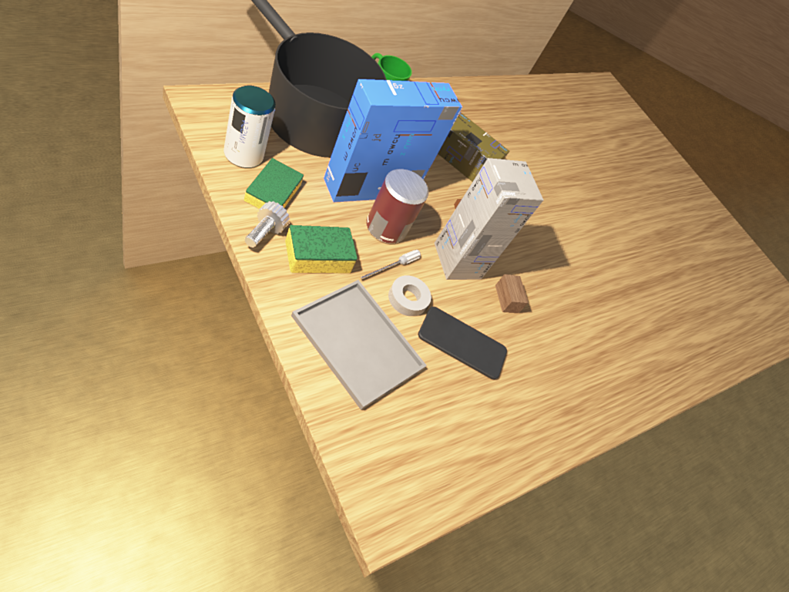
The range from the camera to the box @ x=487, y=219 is 90.7 centimetres.
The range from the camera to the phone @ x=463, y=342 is 95.4 centimetres.
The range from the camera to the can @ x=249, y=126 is 93.5 centimetres.
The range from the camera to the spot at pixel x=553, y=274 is 112.6 centimetres.
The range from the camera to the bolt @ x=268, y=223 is 92.1 centimetres.
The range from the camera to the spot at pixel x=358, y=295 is 94.2 centimetres.
